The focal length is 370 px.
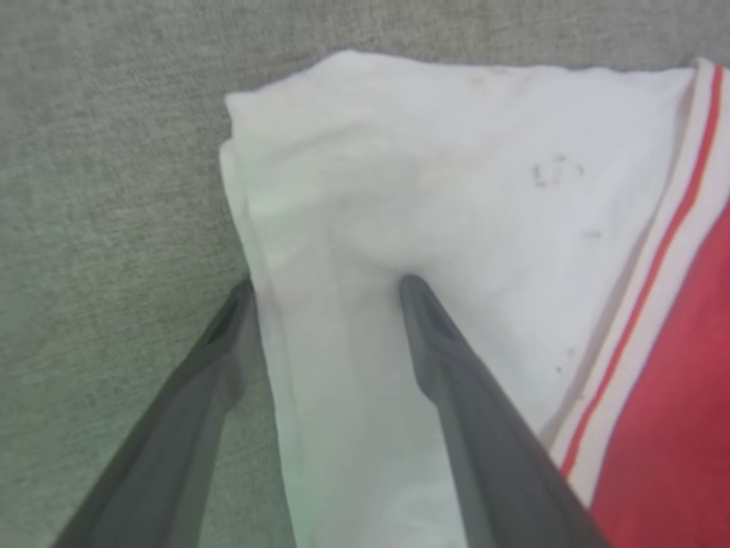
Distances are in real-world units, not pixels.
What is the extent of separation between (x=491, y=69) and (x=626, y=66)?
1.57 inches

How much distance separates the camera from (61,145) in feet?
0.252

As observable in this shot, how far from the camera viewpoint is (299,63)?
83 millimetres

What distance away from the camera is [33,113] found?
0.075m

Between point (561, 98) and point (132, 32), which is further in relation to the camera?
point (561, 98)

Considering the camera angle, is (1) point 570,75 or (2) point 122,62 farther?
(1) point 570,75

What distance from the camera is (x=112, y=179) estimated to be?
0.262 ft

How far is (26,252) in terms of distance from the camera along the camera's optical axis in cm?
7.9

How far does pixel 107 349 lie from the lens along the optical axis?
86 mm

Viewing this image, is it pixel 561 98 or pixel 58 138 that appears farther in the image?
pixel 561 98

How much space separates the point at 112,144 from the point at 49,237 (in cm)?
2.6

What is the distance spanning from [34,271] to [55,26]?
0.179 feet

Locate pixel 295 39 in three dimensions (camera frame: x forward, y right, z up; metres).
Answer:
(0.082, -0.016, 0.054)

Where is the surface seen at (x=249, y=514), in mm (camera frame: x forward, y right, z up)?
(103, -32, -67)

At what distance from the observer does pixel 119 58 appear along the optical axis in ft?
0.249

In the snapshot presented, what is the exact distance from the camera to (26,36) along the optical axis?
0.072 meters

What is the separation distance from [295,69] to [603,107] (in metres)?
0.082

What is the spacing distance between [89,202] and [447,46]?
0.093 meters

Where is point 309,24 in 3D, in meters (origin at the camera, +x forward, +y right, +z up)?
(0.081, -0.013, 0.057)

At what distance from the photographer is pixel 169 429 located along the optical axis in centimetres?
6.3

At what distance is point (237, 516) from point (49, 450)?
5.2 centimetres
